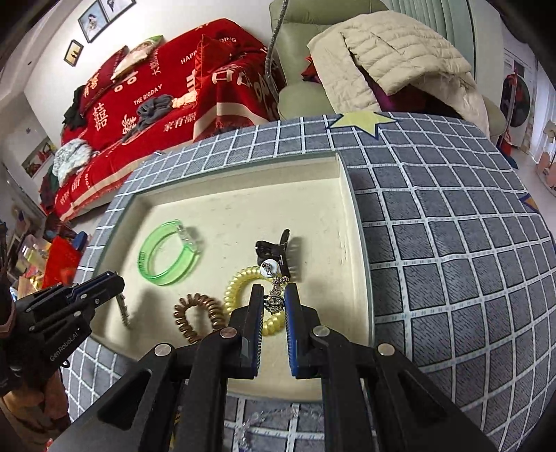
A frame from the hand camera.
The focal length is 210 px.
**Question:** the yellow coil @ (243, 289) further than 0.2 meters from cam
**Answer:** no

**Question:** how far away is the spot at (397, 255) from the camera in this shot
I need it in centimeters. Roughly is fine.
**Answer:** I'd estimate 16 centimeters.

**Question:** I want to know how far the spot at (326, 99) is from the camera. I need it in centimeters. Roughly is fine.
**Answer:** Depth: 49 centimeters.

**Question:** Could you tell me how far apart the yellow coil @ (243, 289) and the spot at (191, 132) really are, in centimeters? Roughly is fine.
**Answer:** roughly 93 centimeters

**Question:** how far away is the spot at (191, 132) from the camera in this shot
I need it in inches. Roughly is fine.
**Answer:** The depth is 33 inches.

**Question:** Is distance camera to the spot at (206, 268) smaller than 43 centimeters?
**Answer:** yes

